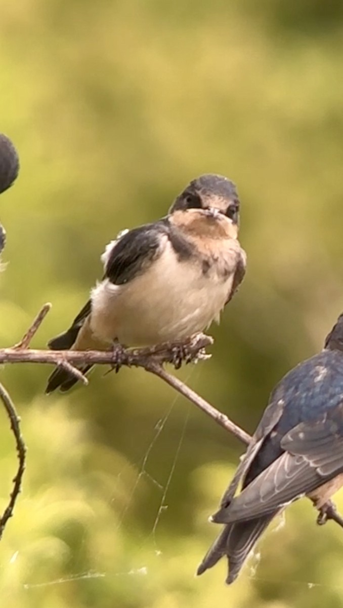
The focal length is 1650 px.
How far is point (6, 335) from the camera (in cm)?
78.4
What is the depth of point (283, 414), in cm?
56.7
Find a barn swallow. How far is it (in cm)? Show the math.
Pixel: (163, 276)
Edge pixels: (46, 391), (237, 204)
Size in the image = sqrt((237 - 46)^2 + (391 - 204)^2) = 267 px
Physical size: about 10.5 cm
Distance from the camera = focal length * physical size / size in the image = 1650 * 10.5 / 267 = 64.9 cm
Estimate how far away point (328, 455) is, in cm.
55.6
